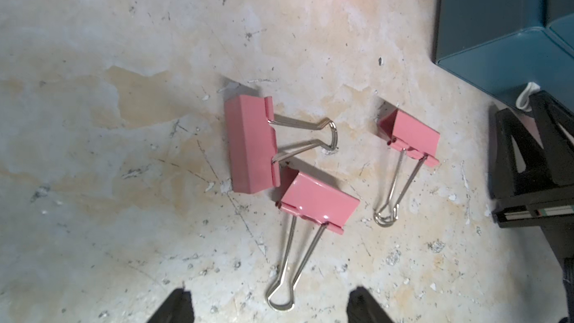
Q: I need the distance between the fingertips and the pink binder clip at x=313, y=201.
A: 8.2 centimeters.
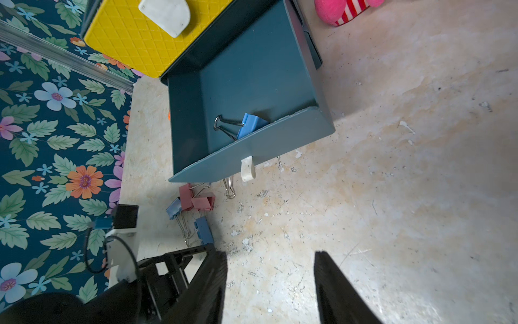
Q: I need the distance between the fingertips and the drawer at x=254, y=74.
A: 19.7 centimeters.
